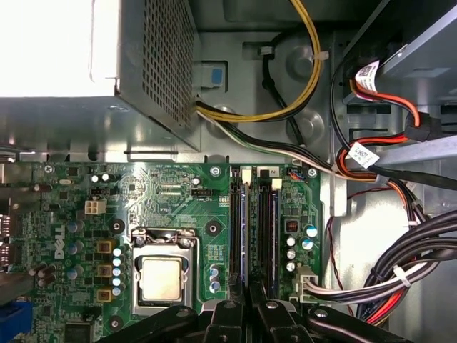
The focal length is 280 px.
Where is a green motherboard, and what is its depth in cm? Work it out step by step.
Pixel: (111, 235)
Endpoints: (15, 253), (320, 251)
Apparent size = sqrt((320 - 15)^2 + (253 - 251)^2) = 305 px
Real size ≈ 23.5 cm
Depth = focal length * real size / apparent size = 280 * 23.5 / 305 = 21.6 cm
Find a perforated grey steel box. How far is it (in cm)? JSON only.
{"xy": [101, 74], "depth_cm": 7.6}
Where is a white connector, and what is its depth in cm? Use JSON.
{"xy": [93, 206], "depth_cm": 21.2}
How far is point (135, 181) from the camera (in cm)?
21.9
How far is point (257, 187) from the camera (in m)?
0.210
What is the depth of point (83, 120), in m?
0.109
